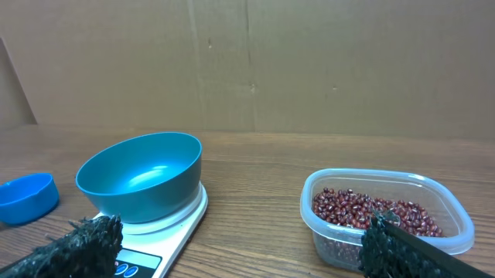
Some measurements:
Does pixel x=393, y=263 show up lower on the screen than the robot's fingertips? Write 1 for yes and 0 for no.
1
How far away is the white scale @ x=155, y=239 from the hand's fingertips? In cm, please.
approx. 26.6 centimeters
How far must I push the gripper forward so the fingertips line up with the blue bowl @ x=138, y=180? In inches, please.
approx. 10.7 inches
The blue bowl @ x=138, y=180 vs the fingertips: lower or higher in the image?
higher
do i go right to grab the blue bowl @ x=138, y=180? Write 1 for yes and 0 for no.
0
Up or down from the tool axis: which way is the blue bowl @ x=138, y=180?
down
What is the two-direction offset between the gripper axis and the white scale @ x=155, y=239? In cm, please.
11.4 centimeters to the left; 17.8 centimeters down
